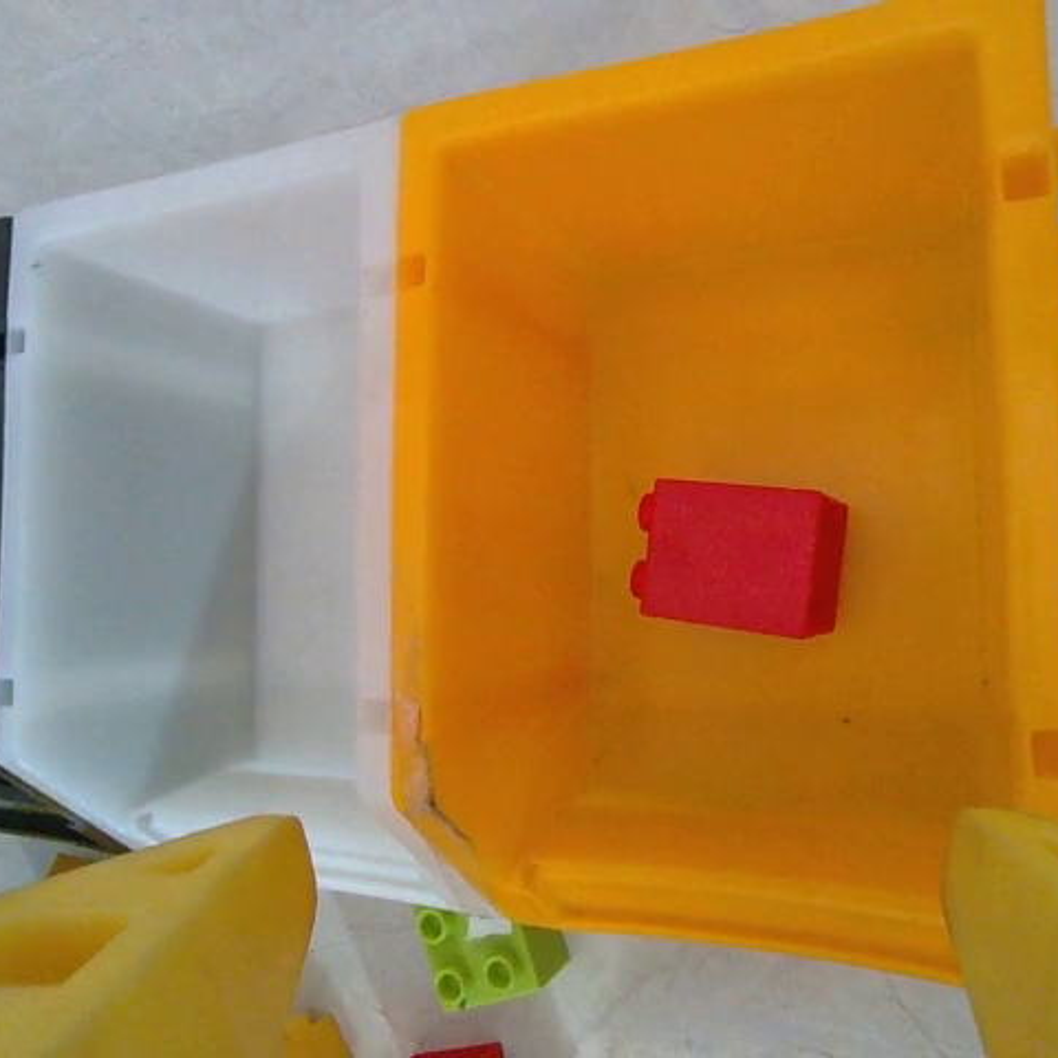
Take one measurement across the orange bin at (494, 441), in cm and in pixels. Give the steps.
Physical size ≈ 17.8 cm
Opposite edges: (711, 47), (756, 945)
Apparent size = √((756 - 711)² + (945 - 47)²) = 899 px
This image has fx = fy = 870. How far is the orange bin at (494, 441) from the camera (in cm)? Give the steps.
Depth = focal length × physical size / apparent size = 870 × 17.8 / 899 = 17.2 cm
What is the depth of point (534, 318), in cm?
21.0
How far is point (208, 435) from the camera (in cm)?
26.8
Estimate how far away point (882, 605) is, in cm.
21.0
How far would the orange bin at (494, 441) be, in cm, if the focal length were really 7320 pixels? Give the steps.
Depth = focal length × physical size / apparent size = 7320 × 17.8 / 899 = 144.9 cm
